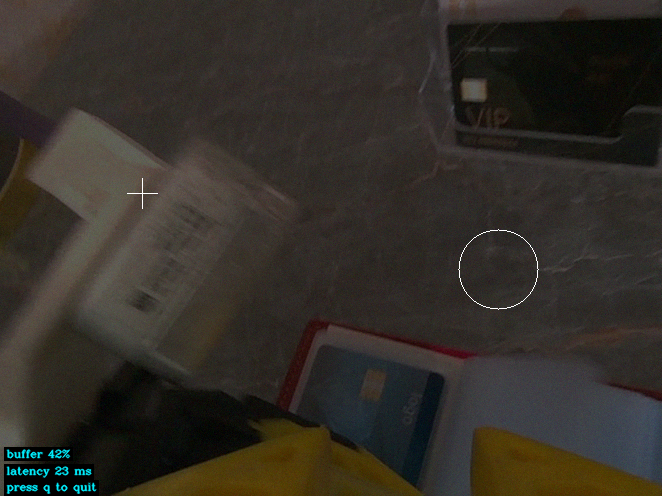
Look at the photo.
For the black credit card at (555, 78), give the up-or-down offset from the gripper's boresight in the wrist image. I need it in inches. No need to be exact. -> Looking through the wrist camera, the vertical separation between the gripper's forward line and the black credit card at (555, 78) is 2in up.
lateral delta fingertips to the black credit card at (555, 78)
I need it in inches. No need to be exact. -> Compared with the fingertips, the black credit card at (555, 78) sits off to the side by 2in right.
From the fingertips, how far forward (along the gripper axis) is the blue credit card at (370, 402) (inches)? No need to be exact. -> For the fingertips to be even with the blue credit card at (370, 402), the arm must advance 3in.
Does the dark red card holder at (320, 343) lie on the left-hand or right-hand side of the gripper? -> In this image, the dark red card holder at (320, 343) sits on the gripper's left.
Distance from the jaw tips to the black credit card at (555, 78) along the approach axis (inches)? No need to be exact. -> In the gripper's forward direction, the gap from the tips to the black credit card at (555, 78) measures 5in.
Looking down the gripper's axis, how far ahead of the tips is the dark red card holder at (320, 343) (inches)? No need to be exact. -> Along the tool axis, the dark red card holder at (320, 343) sits beyond the tool tip by 5in.
